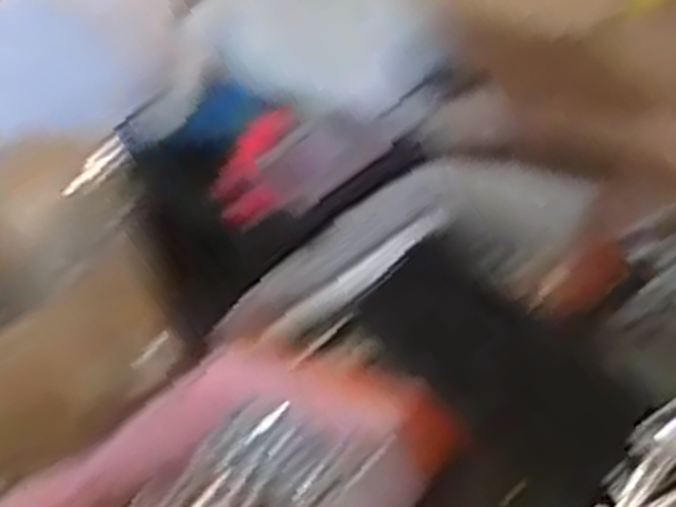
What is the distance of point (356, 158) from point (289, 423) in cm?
15.5

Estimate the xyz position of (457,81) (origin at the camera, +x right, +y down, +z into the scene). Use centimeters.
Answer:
(7.6, -10.9, 72.4)

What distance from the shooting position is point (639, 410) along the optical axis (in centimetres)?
60.2

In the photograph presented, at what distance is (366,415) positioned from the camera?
1.857ft

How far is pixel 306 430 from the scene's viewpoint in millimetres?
579

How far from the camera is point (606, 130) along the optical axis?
0.67 m

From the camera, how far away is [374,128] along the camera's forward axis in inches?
29.18

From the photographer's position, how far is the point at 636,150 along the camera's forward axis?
660mm

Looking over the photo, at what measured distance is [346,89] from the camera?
2.429ft

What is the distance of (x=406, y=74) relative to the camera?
72.8 cm

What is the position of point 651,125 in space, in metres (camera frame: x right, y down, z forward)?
(0.179, -0.074, 0.636)

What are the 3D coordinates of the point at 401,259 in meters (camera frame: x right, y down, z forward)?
(0.035, 0.003, 0.604)

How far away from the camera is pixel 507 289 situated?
618mm
